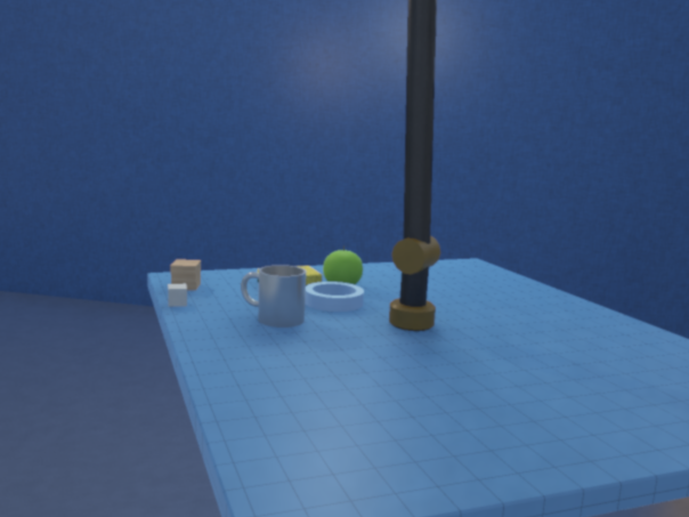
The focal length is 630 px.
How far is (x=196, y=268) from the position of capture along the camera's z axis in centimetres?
111.5

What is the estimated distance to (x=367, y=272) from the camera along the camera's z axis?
1.32 metres

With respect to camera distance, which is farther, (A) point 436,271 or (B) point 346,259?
(A) point 436,271

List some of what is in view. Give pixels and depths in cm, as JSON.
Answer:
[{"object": "mug", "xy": [278, 295], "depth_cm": 93.4}, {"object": "cube", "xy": [186, 273], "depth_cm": 110.8}]

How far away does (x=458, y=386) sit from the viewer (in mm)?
773

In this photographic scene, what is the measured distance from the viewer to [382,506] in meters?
0.52

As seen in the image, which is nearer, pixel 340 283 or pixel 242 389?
pixel 242 389

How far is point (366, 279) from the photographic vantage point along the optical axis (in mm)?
1261

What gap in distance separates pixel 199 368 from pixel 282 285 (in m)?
0.20

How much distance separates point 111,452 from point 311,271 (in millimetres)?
1528

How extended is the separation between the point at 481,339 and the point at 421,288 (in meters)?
0.12

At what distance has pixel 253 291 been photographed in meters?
1.13

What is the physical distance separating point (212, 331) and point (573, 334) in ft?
1.79

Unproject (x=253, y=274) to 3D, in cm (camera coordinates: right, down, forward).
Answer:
(-14.3, 2.5, 97.8)

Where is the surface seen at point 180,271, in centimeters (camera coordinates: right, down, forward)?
(-29.4, 2.3, 110.7)

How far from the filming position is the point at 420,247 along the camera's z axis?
36.67 inches

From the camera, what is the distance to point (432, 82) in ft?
2.98
